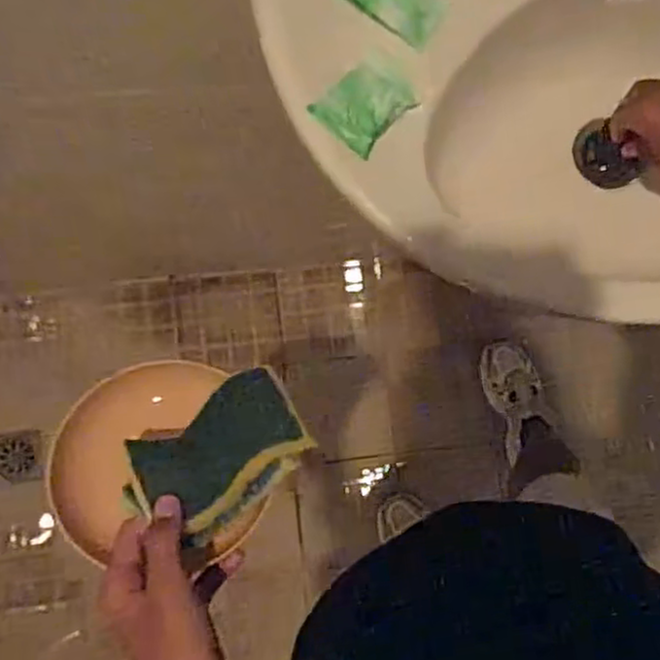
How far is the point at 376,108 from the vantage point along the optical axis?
46.0cm

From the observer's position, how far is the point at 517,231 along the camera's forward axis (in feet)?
1.947

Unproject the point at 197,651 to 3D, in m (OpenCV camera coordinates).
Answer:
(-0.072, 0.186, 0.423)

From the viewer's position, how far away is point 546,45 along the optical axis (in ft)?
1.738

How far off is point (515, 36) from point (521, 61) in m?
0.020

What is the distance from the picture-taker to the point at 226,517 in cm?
46.8

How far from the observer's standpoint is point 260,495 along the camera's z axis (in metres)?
0.471

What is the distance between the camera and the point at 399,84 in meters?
0.465

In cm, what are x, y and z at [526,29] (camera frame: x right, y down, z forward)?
(15.0, -22.3, 52.2)

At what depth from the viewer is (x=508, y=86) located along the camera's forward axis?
0.543 meters

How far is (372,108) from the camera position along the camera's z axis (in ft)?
1.509

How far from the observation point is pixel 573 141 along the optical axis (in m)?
0.572

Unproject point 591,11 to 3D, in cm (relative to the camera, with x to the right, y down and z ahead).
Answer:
(19.8, -23.8, 51.6)

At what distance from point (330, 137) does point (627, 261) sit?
0.956ft
